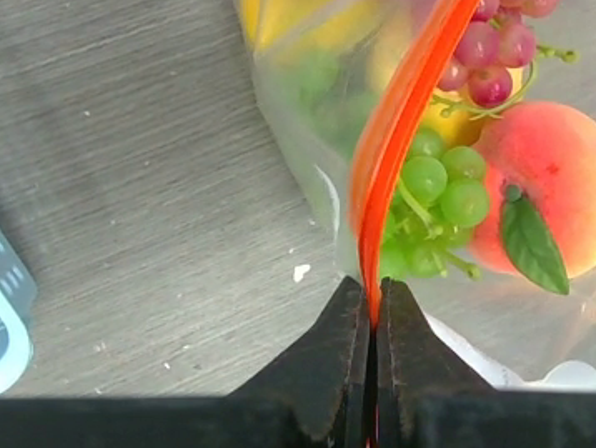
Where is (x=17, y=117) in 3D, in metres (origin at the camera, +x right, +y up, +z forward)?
(-0.128, 0.049, 0.316)

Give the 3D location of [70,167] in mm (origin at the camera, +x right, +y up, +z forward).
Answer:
(-106, 27, 323)

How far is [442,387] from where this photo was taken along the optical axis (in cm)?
8.3

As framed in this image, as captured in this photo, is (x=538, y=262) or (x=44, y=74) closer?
(x=538, y=262)

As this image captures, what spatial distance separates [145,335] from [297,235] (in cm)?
9.1

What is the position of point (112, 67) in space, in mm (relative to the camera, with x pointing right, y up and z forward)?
(-87, 74, 320)

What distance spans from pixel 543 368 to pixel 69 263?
0.912ft

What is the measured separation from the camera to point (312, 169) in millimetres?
331

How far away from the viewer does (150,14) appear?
320 mm

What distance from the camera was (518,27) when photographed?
0.817 ft

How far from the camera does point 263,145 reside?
0.339 meters

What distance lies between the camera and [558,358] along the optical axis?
15.46 inches

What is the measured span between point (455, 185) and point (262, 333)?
0.156 metres

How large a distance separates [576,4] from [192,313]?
27.8 cm

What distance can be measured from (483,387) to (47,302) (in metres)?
0.286

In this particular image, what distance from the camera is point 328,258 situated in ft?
1.162

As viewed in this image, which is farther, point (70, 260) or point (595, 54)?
point (595, 54)

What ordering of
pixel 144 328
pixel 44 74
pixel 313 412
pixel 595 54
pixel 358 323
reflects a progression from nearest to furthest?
pixel 313 412 < pixel 358 323 < pixel 44 74 < pixel 144 328 < pixel 595 54

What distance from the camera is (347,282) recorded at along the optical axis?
0.452 feet

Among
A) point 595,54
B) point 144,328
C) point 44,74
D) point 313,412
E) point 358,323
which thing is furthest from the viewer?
point 595,54

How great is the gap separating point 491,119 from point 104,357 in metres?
0.220

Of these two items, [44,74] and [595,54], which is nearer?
[44,74]

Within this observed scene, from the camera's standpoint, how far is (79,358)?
33.6 centimetres
